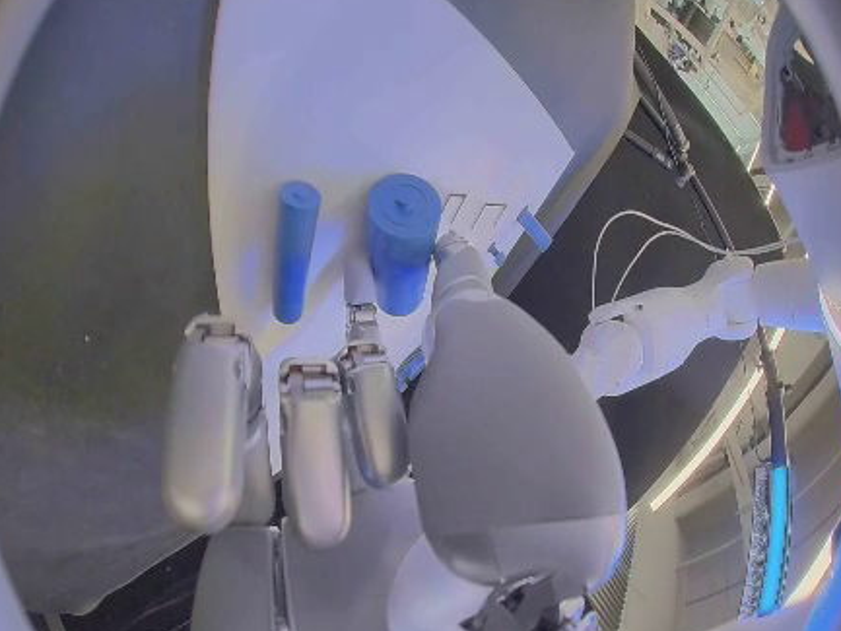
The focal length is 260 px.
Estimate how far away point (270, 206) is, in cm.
8.0
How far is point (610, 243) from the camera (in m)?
0.59
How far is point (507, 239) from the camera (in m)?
0.32
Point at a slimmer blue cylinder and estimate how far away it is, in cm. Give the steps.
Location: (294, 247)
Edges: (291, 323), (300, 182)
Size in the image = sqrt((300 - 291)^2 + (323 - 182)^2) = 141 px
Physical size ≈ 4.9 cm
Distance = focal length * physical size / size in the image = 260 * 4.9 / 141 = 9.0 cm
